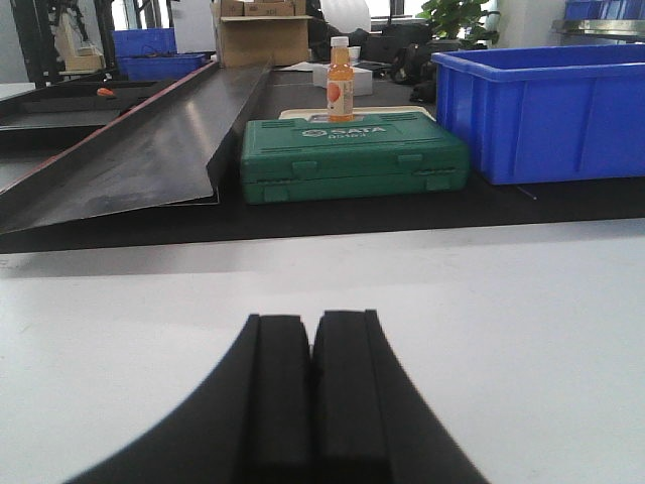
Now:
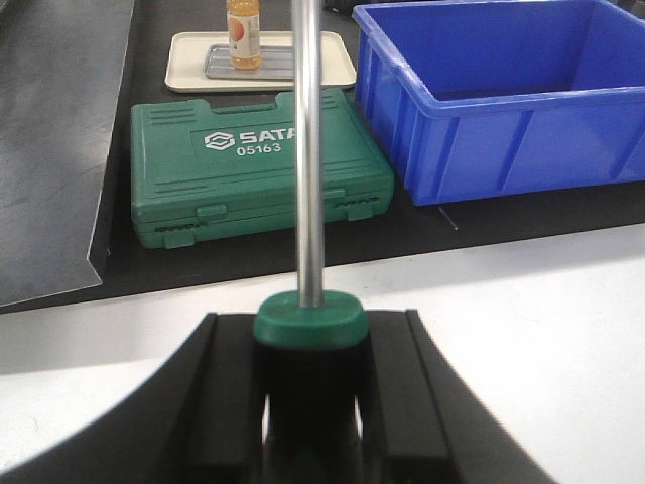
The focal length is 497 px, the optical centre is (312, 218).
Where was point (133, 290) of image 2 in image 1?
[234, 236]
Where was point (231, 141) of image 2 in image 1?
[324, 133]
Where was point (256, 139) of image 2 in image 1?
[345, 132]
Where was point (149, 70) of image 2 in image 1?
hidden
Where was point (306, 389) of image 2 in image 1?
out of view
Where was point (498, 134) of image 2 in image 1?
[566, 106]
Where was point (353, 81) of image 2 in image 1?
hidden
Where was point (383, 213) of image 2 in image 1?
[461, 188]
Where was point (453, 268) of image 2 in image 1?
[534, 233]
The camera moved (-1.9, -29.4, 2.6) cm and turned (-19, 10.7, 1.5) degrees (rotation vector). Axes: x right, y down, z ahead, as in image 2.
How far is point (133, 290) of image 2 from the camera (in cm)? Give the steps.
In image 1: (234, 236)
Lens distortion: small
With the camera's turn undone = (234, 236) rotated by (19, -10.7, -1.5) degrees = (126, 66)
Parallax in y = 66 − 290 = -224 px
Pixels from centre = 66 − 218 = -152 px
Depth = (focal length × move down − pixels from centre × move ahead) ÷ parallax = (497 × (-29.4) − (-152) × 2.6) ÷ (-224) = (-14611.8 − (-395.2)) ÷ (-224) = -14216.6 ÷ (-224) = 63.5 cm
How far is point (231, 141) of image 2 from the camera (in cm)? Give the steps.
In image 1: (324, 133)
Lens distortion: small
With the camera's turn undone = (324, 133) rotated by (19, -10.7, -1.5) degrees = (220, -56)
Parallax in y = -56 − 141 = -197 px
Pixels from centre = -56 − 218 = -274 px
Depth = (focal length × move down − pixels from centre × move ahead) ÷ parallax = (497 × (-29.4) − (-274) × 2.6) ÷ (-197) = (-14611.8 − (-712.4)) ÷ (-197) = -13899.4 ÷ (-197) = 70.6 cm
